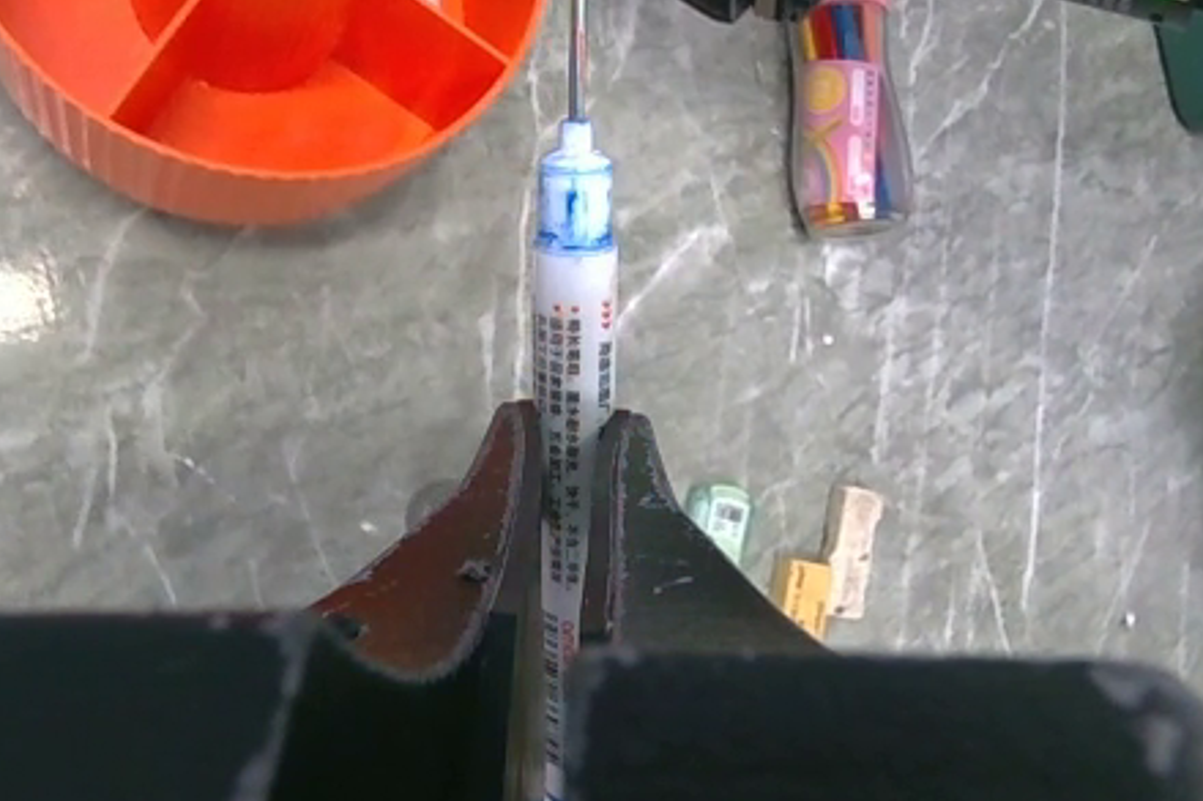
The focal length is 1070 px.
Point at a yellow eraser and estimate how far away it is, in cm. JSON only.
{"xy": [802, 580], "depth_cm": 43.6}
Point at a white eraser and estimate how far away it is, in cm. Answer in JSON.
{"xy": [857, 507], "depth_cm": 45.5}
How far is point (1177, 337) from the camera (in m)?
0.596
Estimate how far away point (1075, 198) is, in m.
0.561
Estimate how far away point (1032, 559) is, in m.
0.523
